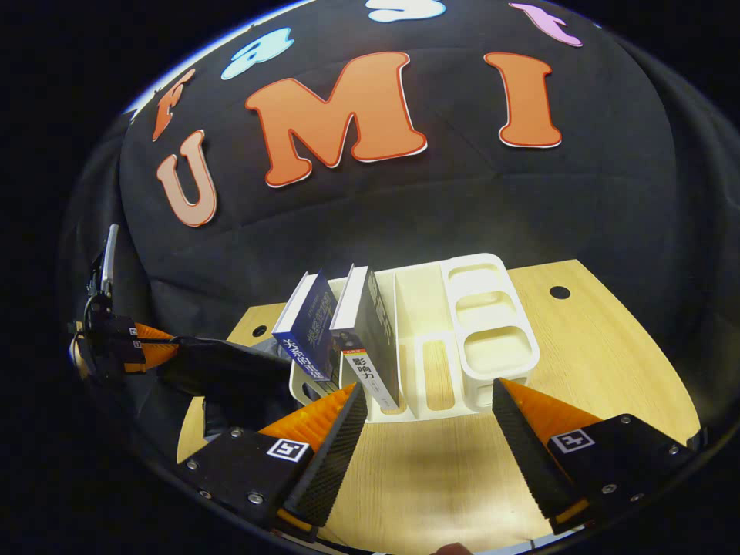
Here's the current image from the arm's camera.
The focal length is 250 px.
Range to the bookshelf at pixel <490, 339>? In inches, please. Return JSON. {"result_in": 11.8}
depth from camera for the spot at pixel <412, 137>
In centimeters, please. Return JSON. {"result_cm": 40.1}
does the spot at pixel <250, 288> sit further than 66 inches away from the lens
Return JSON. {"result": false}
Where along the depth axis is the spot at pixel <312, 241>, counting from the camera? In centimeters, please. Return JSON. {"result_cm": 61.8}
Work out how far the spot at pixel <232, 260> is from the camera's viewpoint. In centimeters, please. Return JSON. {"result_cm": 65.6}
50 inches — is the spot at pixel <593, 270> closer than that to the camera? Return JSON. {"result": true}
